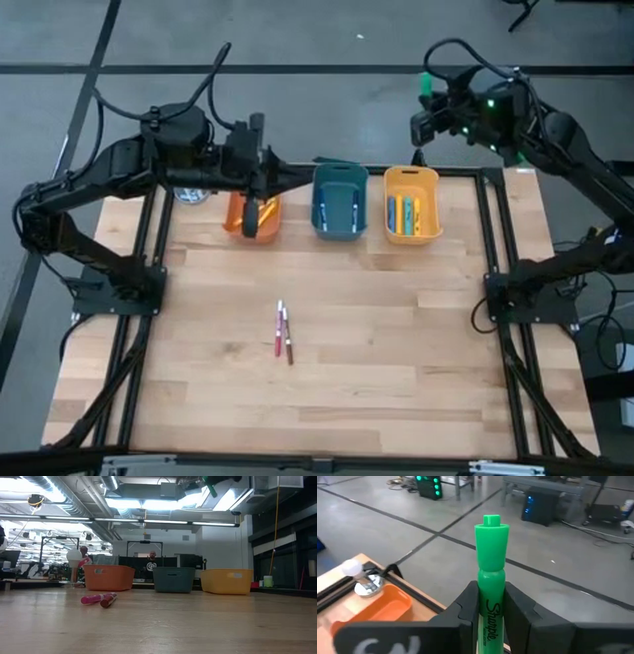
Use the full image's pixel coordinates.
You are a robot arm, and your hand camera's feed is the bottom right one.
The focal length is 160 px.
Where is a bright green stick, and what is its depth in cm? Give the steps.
Pixel: (490, 560)
Opposite edges: (477, 584), (504, 584)
Size in pixels = 504 - 477 = 27 px
Real size ≈ 1.6 cm
Distance = focal length * real size / size in pixels = 160 * 1.6 / 27 = 9.5 cm
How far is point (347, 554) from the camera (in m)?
2.143
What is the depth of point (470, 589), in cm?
8.7
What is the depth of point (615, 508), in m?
2.730
